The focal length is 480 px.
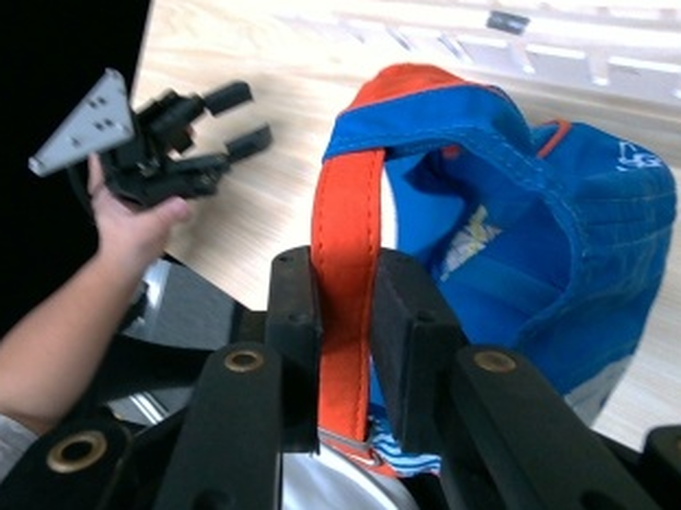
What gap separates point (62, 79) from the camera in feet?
3.478

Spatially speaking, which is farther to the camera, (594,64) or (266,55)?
(266,55)

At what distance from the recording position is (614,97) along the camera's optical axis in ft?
0.938

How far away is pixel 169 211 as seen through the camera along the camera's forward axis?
38.1 centimetres

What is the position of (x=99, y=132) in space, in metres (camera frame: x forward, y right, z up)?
(0.321, -0.170, 0.087)

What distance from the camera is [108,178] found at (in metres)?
0.358

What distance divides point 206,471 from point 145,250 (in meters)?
0.384

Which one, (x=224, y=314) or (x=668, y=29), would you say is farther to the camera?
(x=224, y=314)

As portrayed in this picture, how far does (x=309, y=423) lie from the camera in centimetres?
8.0

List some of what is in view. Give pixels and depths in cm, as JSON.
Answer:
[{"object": "orange strap", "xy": [344, 265], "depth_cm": 10.7}]

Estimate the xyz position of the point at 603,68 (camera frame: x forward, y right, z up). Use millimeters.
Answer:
(255, 134, 96)

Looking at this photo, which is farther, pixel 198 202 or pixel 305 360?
pixel 198 202

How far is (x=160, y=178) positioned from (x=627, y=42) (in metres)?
0.320

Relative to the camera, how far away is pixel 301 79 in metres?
0.415

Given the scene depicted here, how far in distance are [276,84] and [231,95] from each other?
0.171 feet

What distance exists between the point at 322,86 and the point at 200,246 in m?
0.211

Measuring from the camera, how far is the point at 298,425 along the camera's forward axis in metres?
0.080

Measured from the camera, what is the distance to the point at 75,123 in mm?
322
